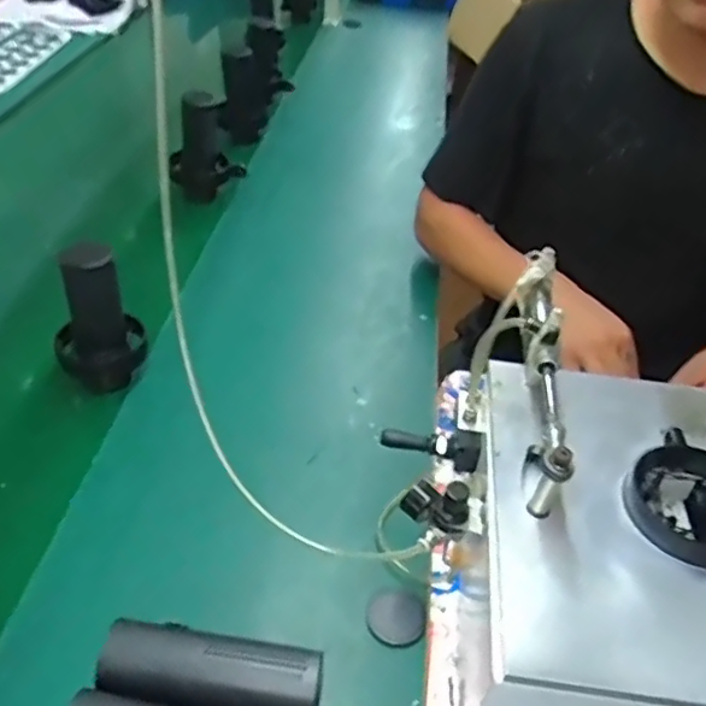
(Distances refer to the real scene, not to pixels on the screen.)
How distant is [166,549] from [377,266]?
53.5cm

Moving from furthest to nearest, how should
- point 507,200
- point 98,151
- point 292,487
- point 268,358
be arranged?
1. point 98,151
2. point 507,200
3. point 268,358
4. point 292,487

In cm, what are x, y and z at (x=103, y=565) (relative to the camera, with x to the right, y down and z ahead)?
(-23.0, 19.6, 63.7)

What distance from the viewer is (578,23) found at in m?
0.777

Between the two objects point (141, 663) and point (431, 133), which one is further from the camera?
point (431, 133)

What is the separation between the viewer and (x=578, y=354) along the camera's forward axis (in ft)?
2.684

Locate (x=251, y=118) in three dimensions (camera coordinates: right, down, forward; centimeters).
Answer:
(-20.0, -46.1, 136.3)

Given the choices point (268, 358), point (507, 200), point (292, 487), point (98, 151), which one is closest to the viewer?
point (292, 487)

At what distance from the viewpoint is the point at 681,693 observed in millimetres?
428

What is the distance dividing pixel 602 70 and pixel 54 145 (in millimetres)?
1119

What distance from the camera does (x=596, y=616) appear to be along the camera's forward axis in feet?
1.522

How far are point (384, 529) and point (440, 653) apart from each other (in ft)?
0.379

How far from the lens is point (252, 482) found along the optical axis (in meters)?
0.728

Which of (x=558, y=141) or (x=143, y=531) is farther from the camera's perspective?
(x=558, y=141)

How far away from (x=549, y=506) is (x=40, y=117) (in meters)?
1.350

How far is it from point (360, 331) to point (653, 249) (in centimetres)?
44.5

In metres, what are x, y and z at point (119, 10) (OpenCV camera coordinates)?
(-0.683, -1.004, 2.028)

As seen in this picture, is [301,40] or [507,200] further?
[301,40]

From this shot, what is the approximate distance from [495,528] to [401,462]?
0.230 metres

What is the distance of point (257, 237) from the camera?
1041 millimetres

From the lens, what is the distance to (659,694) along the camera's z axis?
0.427 m

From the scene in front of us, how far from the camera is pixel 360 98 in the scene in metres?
1.939

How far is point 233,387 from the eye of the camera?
2.750 feet
